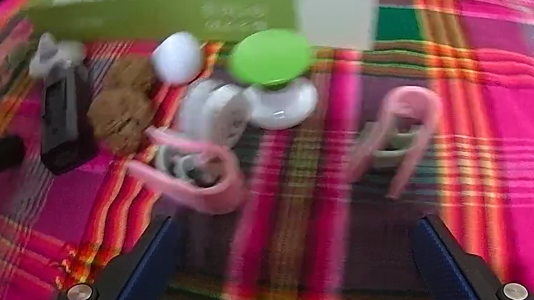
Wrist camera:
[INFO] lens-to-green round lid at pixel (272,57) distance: 140 mm
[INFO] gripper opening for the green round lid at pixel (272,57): 33 mm
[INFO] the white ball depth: 162 mm
